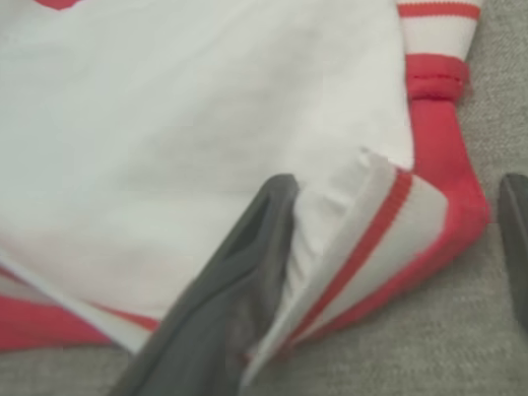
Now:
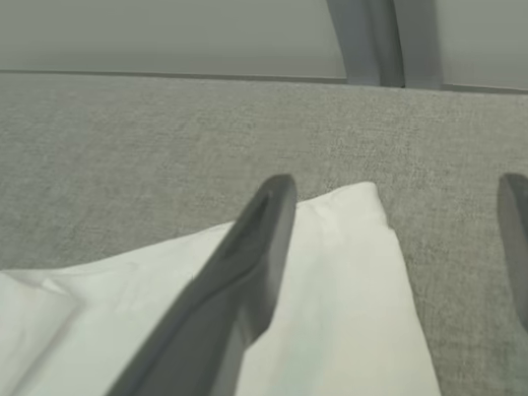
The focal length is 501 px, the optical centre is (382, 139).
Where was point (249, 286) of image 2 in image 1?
on the gripper
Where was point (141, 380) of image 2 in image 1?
on the gripper
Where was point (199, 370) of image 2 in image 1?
on the gripper
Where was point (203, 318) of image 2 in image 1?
on the gripper
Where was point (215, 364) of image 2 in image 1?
on the gripper
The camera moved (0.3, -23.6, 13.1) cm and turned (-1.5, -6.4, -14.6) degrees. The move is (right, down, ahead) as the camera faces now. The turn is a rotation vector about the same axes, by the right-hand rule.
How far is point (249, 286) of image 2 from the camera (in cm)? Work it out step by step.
Same point in image 1: it moves with the camera, so can't triangulate
Estimated depth ≈ 7.7 cm
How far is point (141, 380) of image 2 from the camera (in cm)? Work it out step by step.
Same point in image 1: it moves with the camera, so can't triangulate
Estimated depth ≈ 6.0 cm
